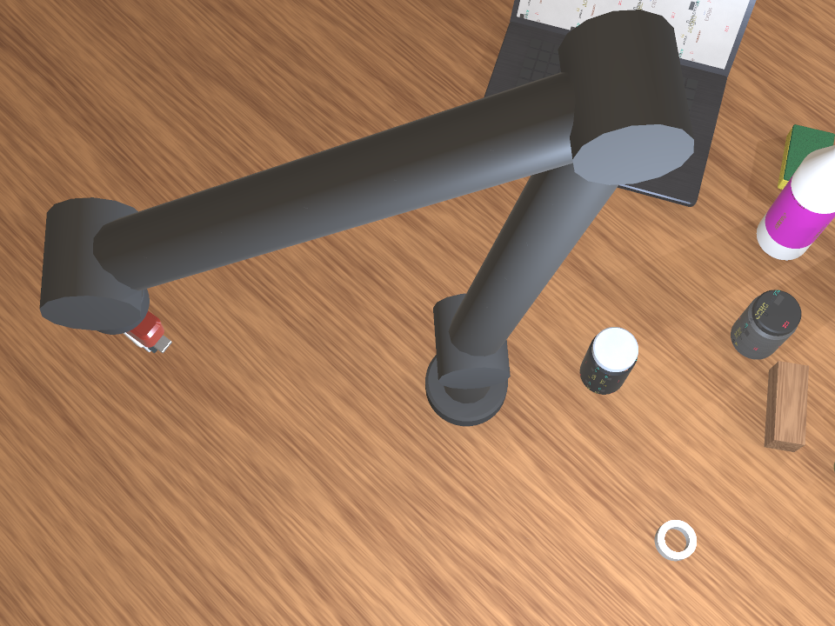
**Less than 0.7 m from the camera: is that where the jar near (609, 360) is? (Y/N)**
N

**How much distance separates the camera from the block near (786, 406)? Tell me briefly.**
About 1.33 m from the camera.

**Need to know the nearer one: the surface at (725, 593) or the surface at (263, 156). Tell me briefly.**
Should be the surface at (725, 593).

